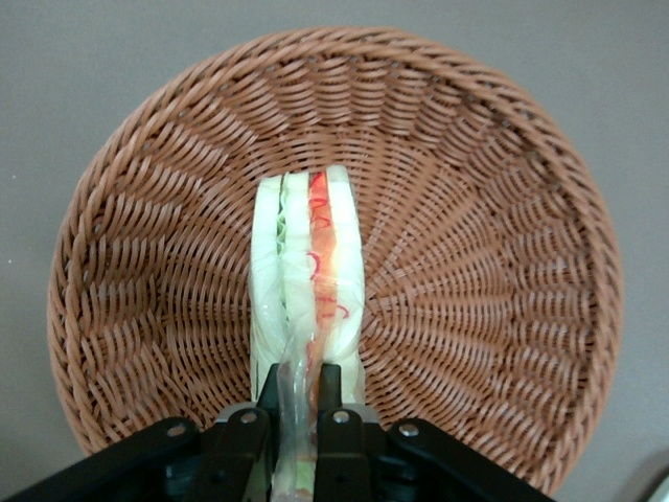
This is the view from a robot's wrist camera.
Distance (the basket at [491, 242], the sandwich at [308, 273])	5.5 inches
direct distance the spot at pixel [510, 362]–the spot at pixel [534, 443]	1.9 inches
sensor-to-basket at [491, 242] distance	9.9 inches
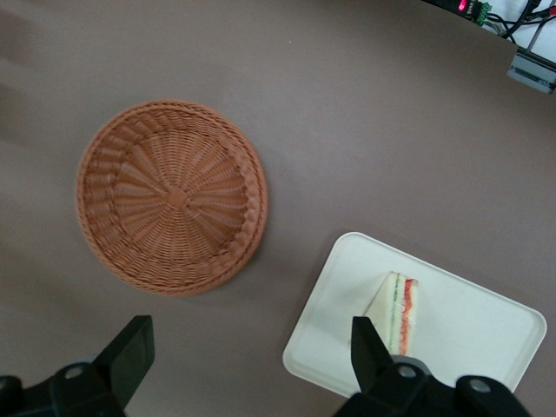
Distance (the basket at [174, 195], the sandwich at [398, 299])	15.9 inches
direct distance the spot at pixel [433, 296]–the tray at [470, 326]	3.1 inches
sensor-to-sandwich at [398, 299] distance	21.8 inches
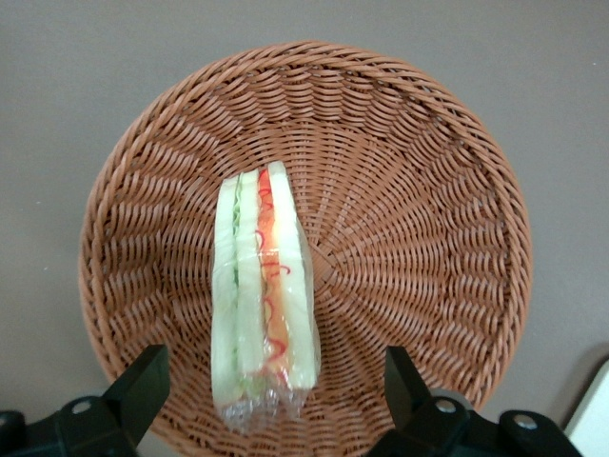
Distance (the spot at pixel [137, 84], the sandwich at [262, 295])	7.8 inches
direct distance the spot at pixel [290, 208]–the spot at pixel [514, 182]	5.7 inches
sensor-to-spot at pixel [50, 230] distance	11.0 inches
